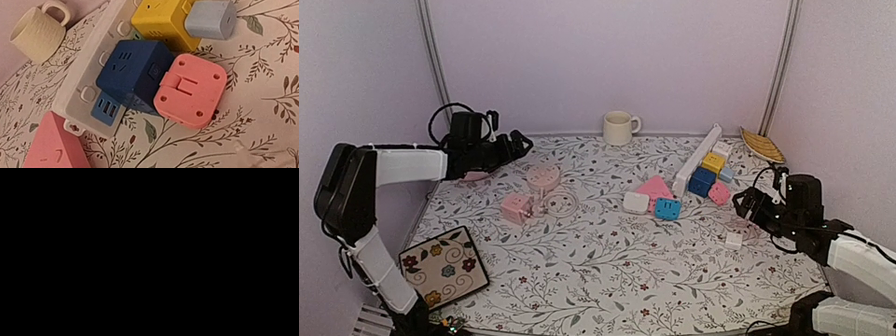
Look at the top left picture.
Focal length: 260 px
Prompt: Give an estimate of the distance between the yellow cube at <162, 12> and the pink triangular socket at <51, 150>. (in m) Format: JSON
Response: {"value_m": 0.203}

Prompt: Give an estimate of the distance between the pink square plug at <190, 89> and the dark blue cube at <133, 73>. (in m) Format: JSON
Response: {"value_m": 0.054}

Prompt: Give an estimate of the distance between the light blue plug at <210, 19> and the white power strip at <89, 85>. (in m) Format: JSON
Response: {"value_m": 0.139}

Prompt: will need to grip the pink square plug at <190, 89>, how wide is it
(in m) Format: JSON
Response: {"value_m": 0.057}

